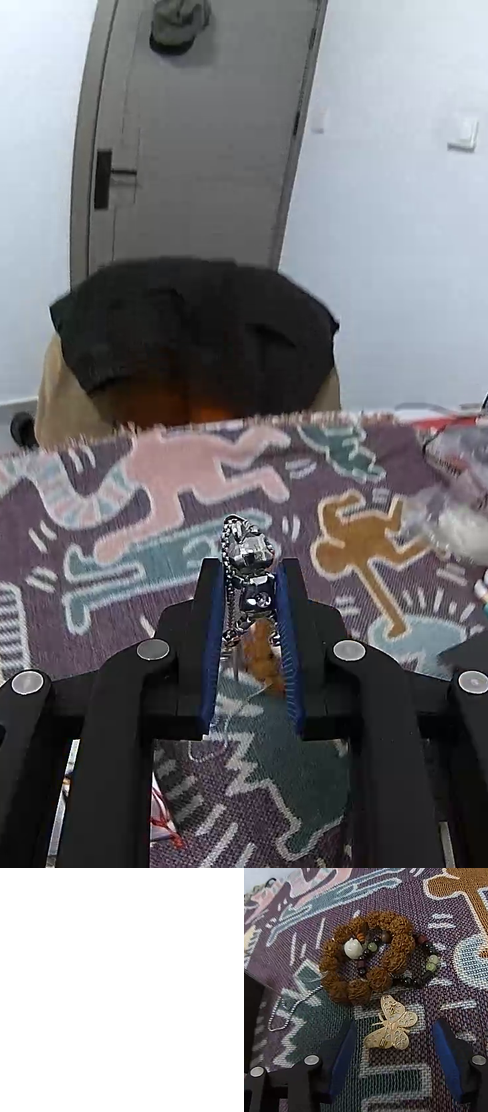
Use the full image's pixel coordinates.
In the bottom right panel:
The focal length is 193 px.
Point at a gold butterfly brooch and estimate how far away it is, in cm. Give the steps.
Location: (392, 1025)
Edge pixels: (383, 1049), (402, 1004)
Span in the image = sqrt((402 - 383)^2 + (1049 - 1004)^2) = 49 px
True span ≈ 3.4 cm
Depth = focal length * true span / span in the image = 193 * 3.4 / 49 = 13.4 cm
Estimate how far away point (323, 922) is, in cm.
22.7
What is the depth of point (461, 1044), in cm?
8.7
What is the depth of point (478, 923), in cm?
16.0
